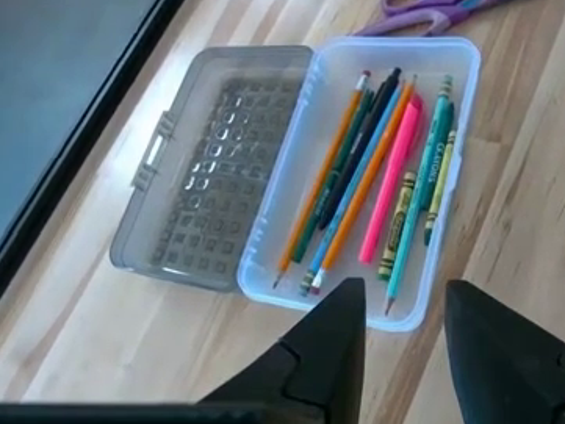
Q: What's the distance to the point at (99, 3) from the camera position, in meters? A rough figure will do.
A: Approximately 2.63 m.
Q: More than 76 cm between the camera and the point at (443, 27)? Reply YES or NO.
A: NO
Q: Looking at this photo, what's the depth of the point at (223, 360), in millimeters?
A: Estimated at 385 mm.
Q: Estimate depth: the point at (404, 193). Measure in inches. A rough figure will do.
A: Around 14 in.
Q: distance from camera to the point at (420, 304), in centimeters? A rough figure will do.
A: 33 cm from the camera.
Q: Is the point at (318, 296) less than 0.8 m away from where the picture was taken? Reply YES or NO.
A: YES
